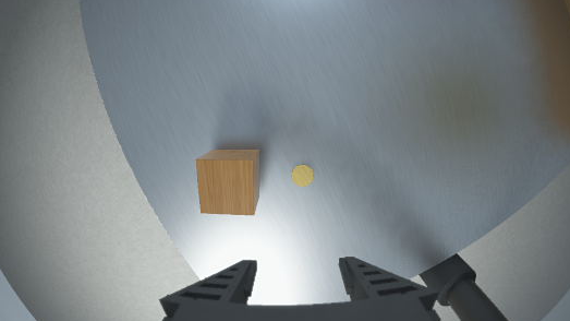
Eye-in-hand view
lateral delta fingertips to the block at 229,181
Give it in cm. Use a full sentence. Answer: The left-right offset of the block at 229,181 with respect to the end effector is 6.1 cm left.
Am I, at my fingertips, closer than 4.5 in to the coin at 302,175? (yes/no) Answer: no
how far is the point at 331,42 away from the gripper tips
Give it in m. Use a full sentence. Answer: The straight-line distance between the gripper tips and the point at 331,42 is 0.229 m.
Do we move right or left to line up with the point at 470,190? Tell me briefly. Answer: The point at 470,190 is positioned to the gripper's right.
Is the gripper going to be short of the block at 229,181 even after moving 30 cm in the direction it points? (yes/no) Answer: no
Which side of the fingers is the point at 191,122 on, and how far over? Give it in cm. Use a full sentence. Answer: The lateral offset of the point at 191,122 from the gripper fingertips is 11.9 cm left.
